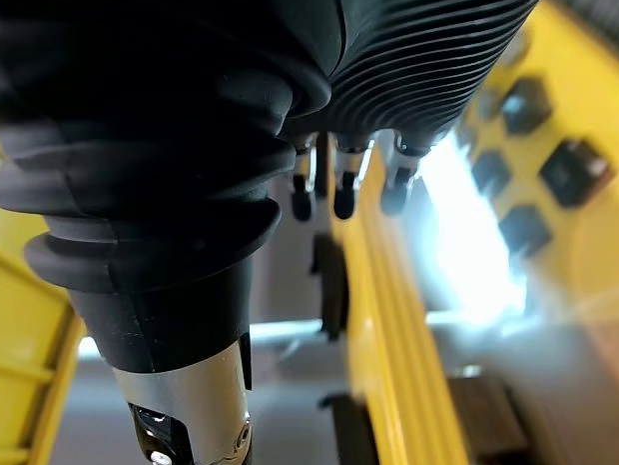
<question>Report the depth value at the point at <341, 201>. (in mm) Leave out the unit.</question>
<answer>169</answer>
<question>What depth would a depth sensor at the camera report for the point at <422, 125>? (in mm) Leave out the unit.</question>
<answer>100</answer>
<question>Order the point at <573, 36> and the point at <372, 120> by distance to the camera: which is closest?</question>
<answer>point at <372, 120></answer>
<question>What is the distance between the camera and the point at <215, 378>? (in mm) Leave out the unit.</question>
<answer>67</answer>
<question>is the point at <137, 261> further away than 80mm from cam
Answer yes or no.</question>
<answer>no</answer>
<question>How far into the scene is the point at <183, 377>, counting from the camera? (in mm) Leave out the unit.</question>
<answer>63</answer>
